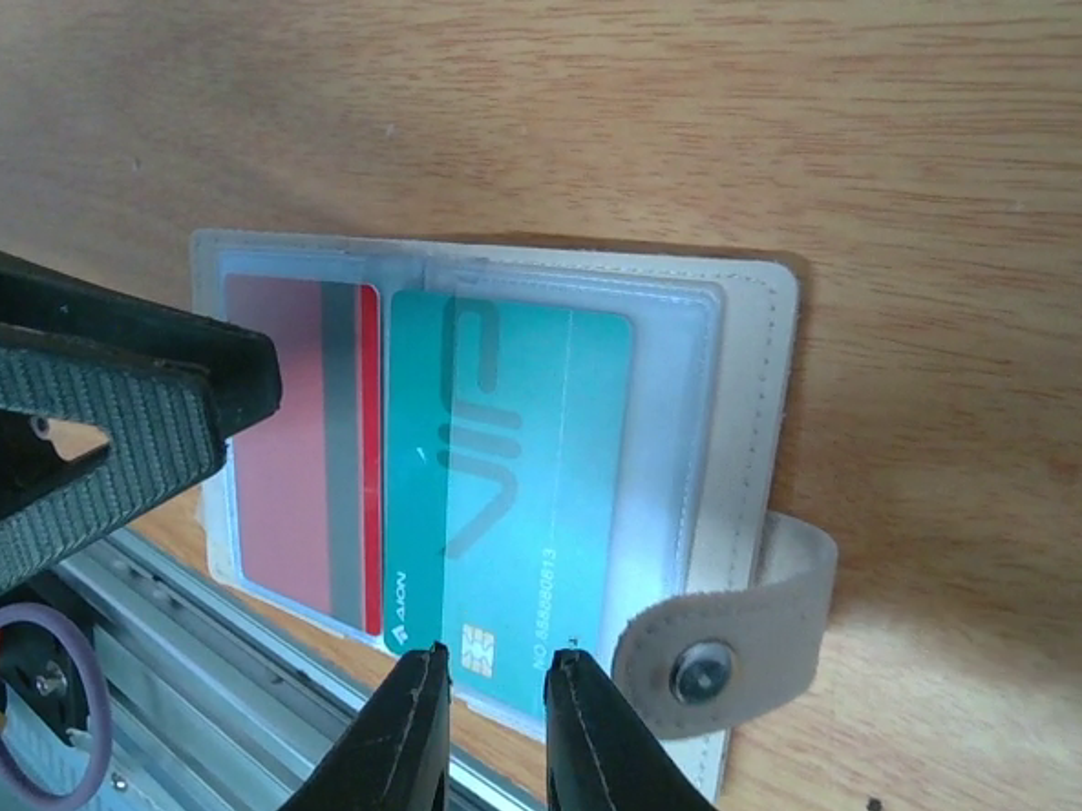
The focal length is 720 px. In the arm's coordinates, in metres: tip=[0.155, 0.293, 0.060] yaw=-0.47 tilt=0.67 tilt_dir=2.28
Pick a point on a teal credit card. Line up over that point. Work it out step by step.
Teal credit card: at (507, 391)
Spot straight below the gripper: (646, 576)
Gap right in the image ≈ -0.031 m
Gap up in the image ≈ 0.032 m
Image right, in the arm's axes = (cos(yaw), sin(yaw)) = (cos(-0.47), sin(-0.47)) = (0.892, -0.453)
Image up, in the arm's axes = (-sin(yaw), cos(yaw)) = (0.453, 0.892)
Move = gap right · image right + gap up · image up = -0.031 · (0.892, -0.453) + 0.032 · (0.453, 0.892) = (-0.013, 0.043) m
Target = tip + move = (0.155, 0.293) + (-0.013, 0.043) = (0.142, 0.336) m
Length of the move = √((-0.013)² + 0.043²) = 0.045 m
Already lined up (within 0.02 m)? 0.045 ≥ 0.02, so no
